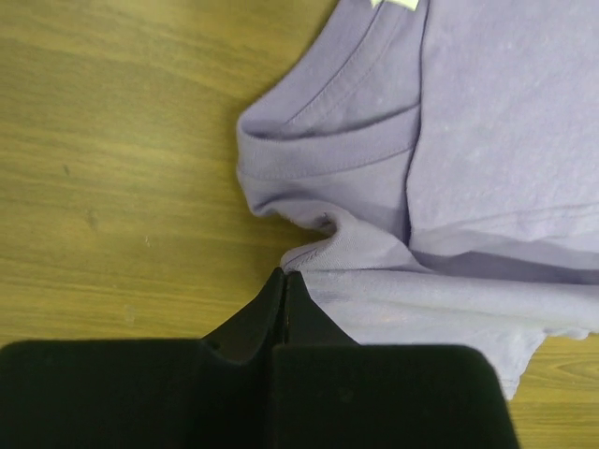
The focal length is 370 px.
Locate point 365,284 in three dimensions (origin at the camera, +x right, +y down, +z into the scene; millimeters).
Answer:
(30, 26, 174)

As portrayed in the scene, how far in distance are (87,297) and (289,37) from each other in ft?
0.537

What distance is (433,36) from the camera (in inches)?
6.08

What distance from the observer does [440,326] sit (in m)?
0.214

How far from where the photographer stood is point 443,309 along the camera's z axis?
0.196 meters

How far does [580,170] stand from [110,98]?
9.35 inches

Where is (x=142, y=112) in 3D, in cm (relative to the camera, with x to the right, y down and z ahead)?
(-6.7, -4.9, 15.3)

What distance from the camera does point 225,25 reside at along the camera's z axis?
0.469 feet

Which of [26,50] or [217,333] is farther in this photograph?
[26,50]

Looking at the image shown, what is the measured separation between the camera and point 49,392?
31 mm

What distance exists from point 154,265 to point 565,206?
0.230m

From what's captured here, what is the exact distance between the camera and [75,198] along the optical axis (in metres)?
0.166

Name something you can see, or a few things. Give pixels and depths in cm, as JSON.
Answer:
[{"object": "collar", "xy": [328, 140], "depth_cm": 16.6}]

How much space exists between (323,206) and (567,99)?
0.433 ft

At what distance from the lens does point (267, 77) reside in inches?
6.10

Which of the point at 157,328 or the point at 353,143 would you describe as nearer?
the point at 353,143

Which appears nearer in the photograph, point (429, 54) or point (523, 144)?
point (429, 54)

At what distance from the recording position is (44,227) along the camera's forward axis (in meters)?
0.170
